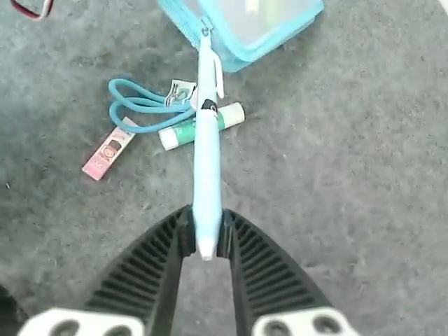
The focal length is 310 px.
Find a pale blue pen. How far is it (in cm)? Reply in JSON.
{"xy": [207, 206], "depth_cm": 13.2}
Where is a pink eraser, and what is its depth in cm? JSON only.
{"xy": [110, 148], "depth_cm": 27.1}
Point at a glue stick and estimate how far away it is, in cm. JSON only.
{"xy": [179, 134], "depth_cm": 28.6}
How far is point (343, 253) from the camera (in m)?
0.329
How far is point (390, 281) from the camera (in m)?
0.338
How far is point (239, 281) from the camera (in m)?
0.094
